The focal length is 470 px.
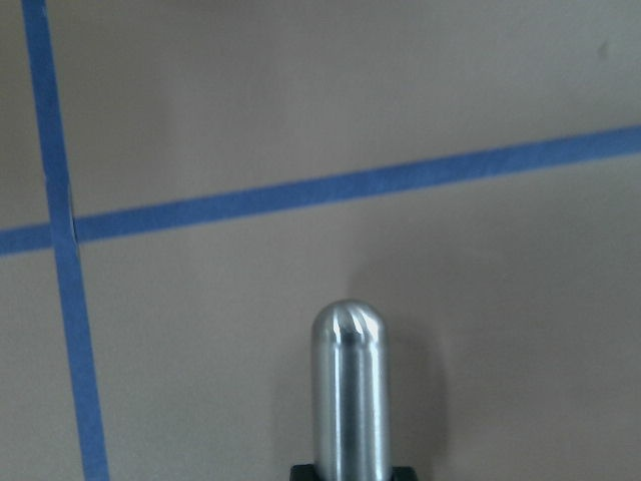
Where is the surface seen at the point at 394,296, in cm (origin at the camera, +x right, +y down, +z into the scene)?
(2.6, 1.9, 16.8)

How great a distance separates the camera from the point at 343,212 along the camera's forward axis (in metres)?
0.17

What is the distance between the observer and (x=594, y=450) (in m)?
0.16

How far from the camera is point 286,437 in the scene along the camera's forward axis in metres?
0.17

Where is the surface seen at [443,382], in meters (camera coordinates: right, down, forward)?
(0.044, 0.050, 0.167)

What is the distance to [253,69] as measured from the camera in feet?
0.57

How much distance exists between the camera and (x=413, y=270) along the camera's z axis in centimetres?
16.8

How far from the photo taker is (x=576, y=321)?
0.16 m

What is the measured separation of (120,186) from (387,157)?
0.328 feet

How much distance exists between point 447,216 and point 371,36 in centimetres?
7.1

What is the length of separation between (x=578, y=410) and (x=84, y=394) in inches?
7.09

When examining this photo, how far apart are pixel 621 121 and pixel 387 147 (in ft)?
0.27

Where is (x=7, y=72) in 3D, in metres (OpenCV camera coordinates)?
(-0.121, -0.066, 0.179)

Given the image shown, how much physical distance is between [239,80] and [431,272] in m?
0.10

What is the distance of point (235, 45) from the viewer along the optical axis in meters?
0.17

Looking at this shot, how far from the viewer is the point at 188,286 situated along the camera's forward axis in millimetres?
173

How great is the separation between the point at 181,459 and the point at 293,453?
1.65 inches

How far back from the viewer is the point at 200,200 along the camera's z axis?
0.17m
